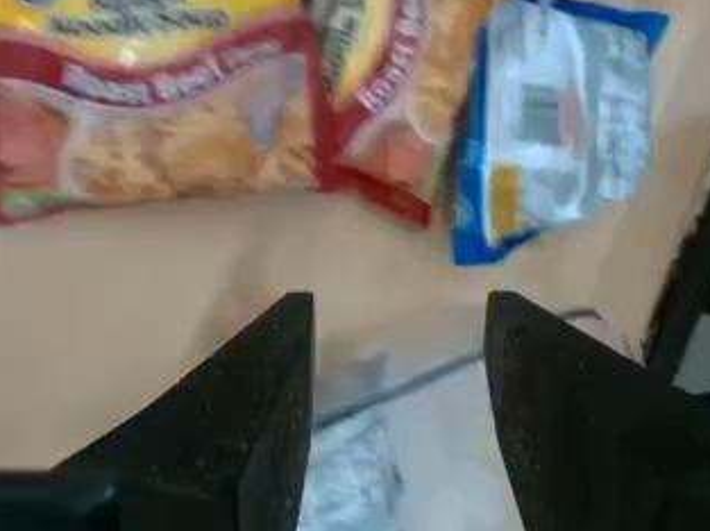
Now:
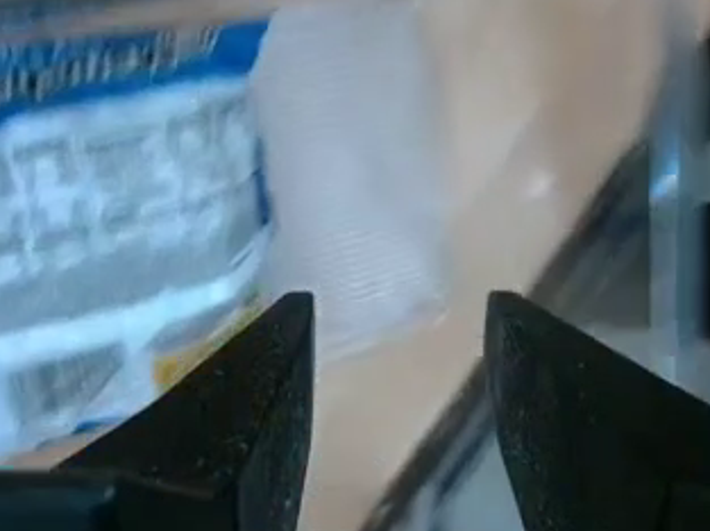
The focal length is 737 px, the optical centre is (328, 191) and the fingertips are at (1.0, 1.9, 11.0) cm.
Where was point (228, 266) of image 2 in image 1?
[387, 522]
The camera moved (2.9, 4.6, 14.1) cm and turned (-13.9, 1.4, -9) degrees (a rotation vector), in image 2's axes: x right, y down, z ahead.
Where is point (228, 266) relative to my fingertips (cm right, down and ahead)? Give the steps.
In image 1: (387, 522)
Lens distortion: small
Without the rotation = (387, 522) rotated by (13.9, -1.4, 9) degrees = (330, 328)
Disparity in x = 330 − 228 = 102 px
Pixels from centre = 330 − 328 = 2 px
Depth = (focal length × move right − pixels from centre × move ahead) ÷ disparity = (737 × 2.9 − 2 × 14.1) ÷ 102 = (2137.3 − 28.2) ÷ 102 = 2109.1 ÷ 102 = 20.7 cm
Right of the camera = (x − centre x) × depth ÷ focal length = (228 − 328) × 20.7 ÷ 737 = -2.8 cm
Down from the camera = (y − centre y) × depth ÷ focal length = (266 − 191) × 20.7 ÷ 737 = 2.1 cm
Offset = (right, down, depth) − fingertips = (-2.8, 2.1, 20.7) − (1.0, 1.9, 11.0) = (-3.8, 0.2, 9.7) cm
Between the fingers? no
